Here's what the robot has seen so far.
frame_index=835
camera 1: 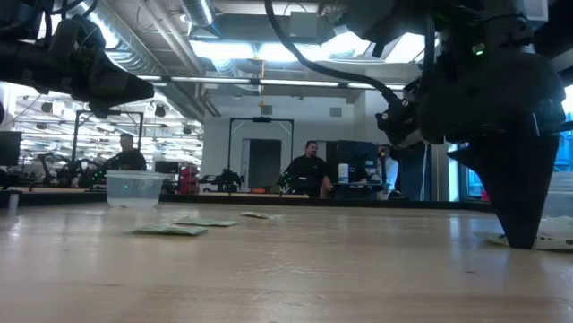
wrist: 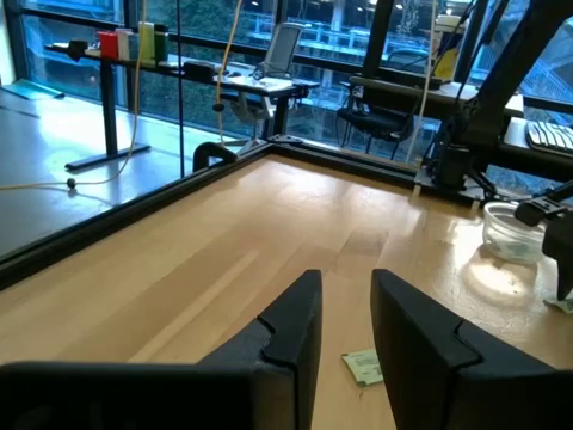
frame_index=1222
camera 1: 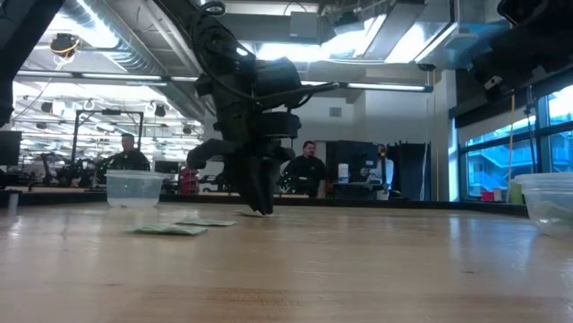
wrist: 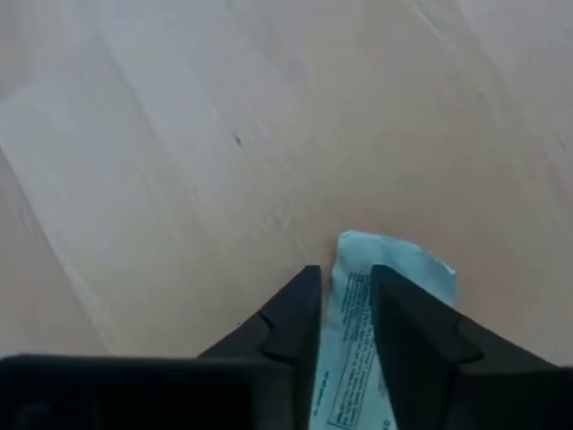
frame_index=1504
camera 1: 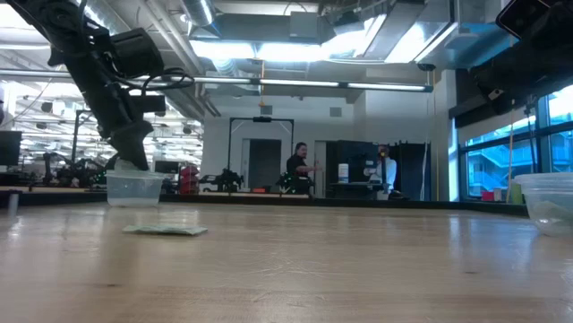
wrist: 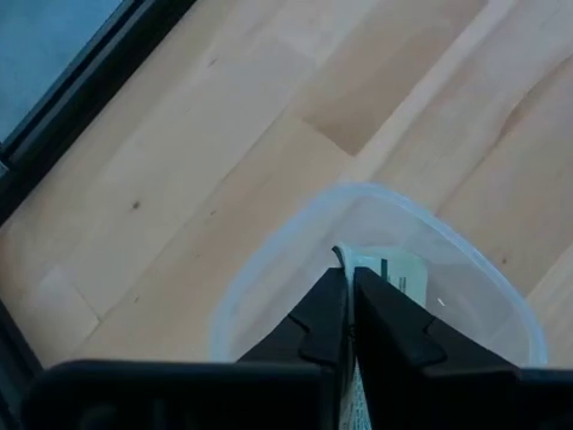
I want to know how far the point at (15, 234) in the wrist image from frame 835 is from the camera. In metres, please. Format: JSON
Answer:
{"answer_m": 1.85}
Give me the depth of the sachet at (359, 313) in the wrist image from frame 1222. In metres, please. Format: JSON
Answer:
{"answer_m": 0.10}
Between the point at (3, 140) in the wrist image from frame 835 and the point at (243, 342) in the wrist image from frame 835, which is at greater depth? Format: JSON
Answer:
{"answer": "point at (3, 140) in the wrist image from frame 835"}
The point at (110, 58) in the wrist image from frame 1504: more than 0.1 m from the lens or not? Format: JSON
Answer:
{"answer": true}
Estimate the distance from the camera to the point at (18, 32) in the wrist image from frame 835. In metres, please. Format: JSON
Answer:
{"answer_m": 3.64}
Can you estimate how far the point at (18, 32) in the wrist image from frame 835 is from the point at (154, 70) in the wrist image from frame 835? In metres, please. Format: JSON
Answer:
{"answer_m": 2.54}
